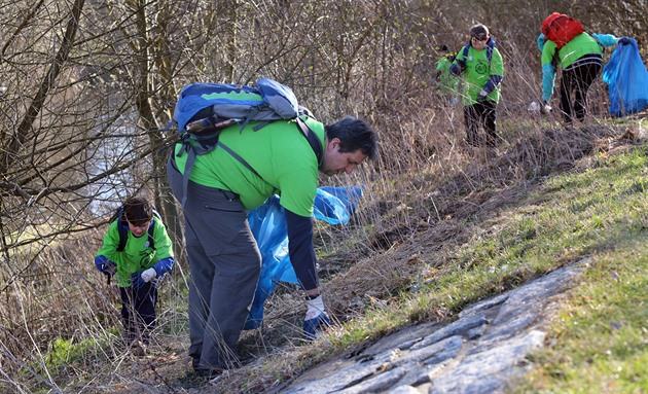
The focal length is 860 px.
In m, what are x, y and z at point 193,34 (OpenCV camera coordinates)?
(-1.40, -1.74, 9.24)

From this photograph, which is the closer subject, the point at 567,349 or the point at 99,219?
the point at 567,349

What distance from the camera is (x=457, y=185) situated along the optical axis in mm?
8125

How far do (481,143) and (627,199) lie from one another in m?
3.53

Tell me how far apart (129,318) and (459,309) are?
2815 mm

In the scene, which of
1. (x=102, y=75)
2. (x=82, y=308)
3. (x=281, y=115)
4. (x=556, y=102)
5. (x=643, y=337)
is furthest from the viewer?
(x=556, y=102)

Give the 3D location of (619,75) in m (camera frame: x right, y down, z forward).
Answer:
(3.32, -1.36, 9.69)

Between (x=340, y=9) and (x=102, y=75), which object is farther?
(x=340, y=9)

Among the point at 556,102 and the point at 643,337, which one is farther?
the point at 556,102

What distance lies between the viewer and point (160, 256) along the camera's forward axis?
21.3 ft

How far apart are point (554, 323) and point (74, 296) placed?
4.81 metres

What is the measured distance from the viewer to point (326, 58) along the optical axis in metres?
10.9

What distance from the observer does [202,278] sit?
207 inches

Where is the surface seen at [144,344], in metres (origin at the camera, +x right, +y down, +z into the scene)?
(-1.26, 1.03, 6.04)

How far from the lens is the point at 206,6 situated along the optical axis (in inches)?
368

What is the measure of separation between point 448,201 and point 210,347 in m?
3.23

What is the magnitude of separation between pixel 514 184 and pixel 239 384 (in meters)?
3.62

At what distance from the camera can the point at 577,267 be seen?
4.08m

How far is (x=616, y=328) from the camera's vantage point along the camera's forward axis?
322 centimetres

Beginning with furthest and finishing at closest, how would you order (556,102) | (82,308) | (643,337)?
(556,102) > (82,308) > (643,337)

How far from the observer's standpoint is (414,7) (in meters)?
12.6

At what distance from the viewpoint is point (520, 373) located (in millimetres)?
2959

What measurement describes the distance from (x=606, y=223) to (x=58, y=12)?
4.81 meters
